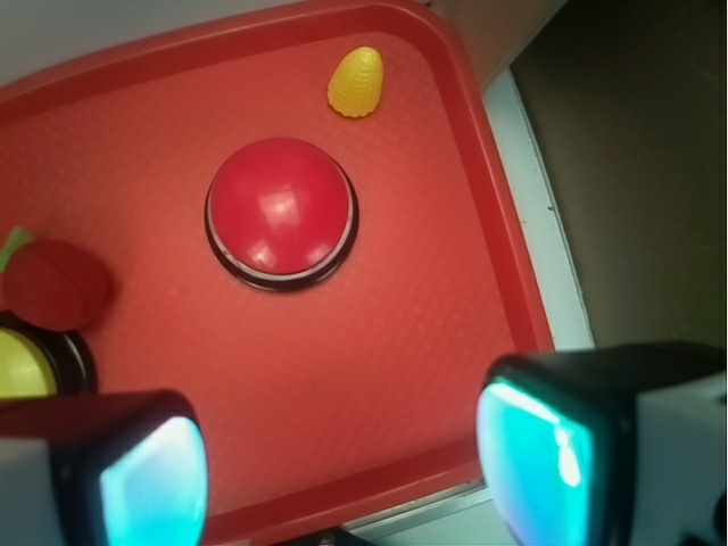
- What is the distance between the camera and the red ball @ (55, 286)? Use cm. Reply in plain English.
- Approximately 17.0 cm.
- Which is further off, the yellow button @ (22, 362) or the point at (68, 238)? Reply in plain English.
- The point at (68, 238) sits farther back.
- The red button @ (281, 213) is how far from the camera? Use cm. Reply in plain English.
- It's about 18.1 cm away.
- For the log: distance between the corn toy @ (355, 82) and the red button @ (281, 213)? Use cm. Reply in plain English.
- Somewhere around 8.3 cm.
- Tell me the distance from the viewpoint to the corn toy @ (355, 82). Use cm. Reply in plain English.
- Roughly 19.8 cm from the viewpoint.
